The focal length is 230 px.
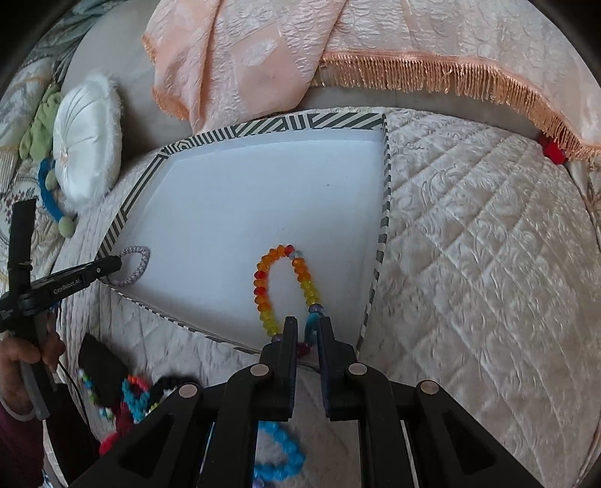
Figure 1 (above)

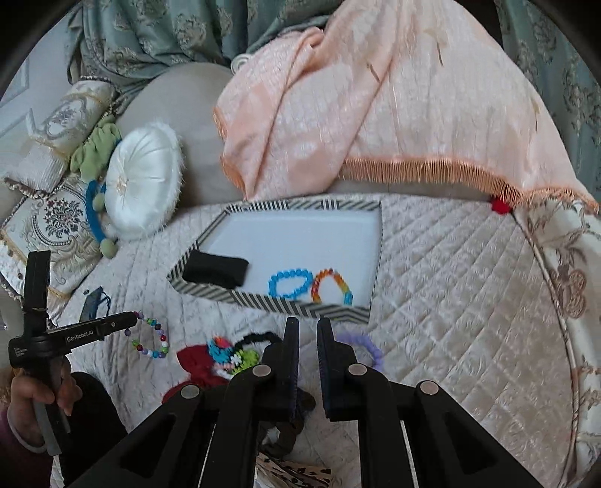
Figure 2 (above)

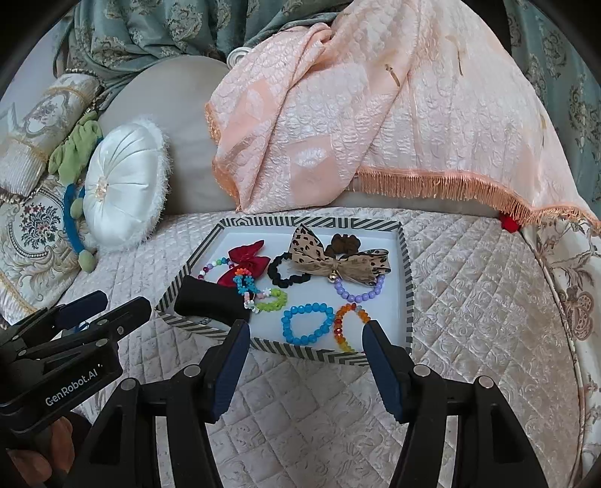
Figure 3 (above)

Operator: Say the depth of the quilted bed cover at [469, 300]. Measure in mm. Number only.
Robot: 256
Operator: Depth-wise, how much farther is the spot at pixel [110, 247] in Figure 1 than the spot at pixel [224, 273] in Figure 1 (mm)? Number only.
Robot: 52
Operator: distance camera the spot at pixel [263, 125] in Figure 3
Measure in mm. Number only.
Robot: 396
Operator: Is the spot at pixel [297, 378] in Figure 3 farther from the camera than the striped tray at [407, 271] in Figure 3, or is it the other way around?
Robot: striped tray at [407, 271] in Figure 3
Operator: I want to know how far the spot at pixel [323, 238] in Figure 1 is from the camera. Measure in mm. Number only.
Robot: 175
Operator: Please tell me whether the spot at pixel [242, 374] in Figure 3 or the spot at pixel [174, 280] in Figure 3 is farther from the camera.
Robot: spot at pixel [174, 280] in Figure 3
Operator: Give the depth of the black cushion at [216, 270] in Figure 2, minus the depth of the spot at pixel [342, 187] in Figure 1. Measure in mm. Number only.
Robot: 147
